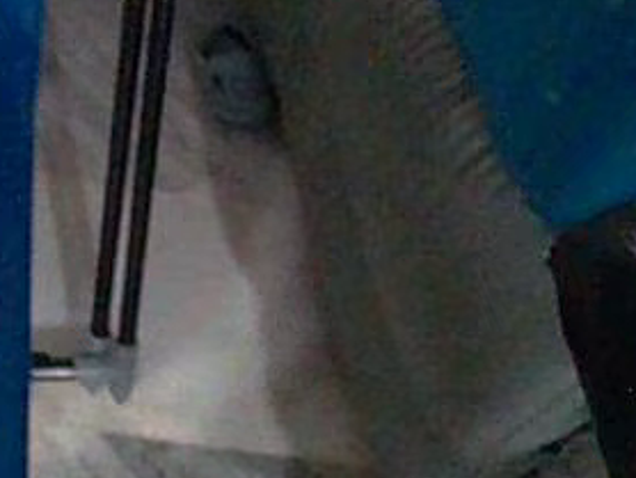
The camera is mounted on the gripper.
For the log: distance between the surface at column 344, row 76 and the surface at column 483, row 309, in mm? Format: JSON
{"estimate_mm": 286}
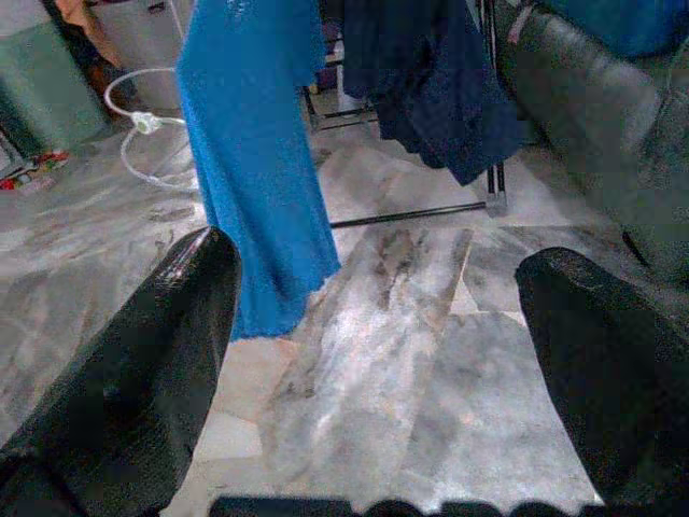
For the log: distance between the surface at column 649, row 347 and the surface at column 174, row 228, in mm? Format: JSON
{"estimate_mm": 1497}
